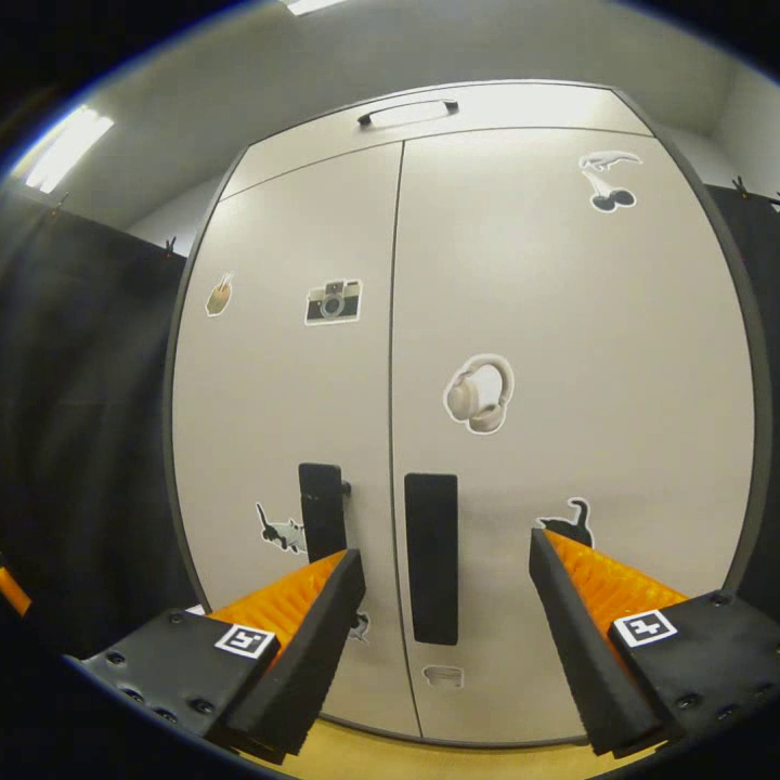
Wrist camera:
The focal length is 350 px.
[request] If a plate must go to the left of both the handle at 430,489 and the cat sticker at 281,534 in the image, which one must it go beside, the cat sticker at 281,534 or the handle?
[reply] The cat sticker.
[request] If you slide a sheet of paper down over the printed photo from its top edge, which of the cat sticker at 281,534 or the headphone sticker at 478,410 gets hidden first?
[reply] The headphone sticker.
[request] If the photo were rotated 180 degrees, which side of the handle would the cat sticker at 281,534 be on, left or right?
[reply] Right.
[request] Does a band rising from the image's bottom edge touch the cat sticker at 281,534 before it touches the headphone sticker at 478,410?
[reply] Yes.
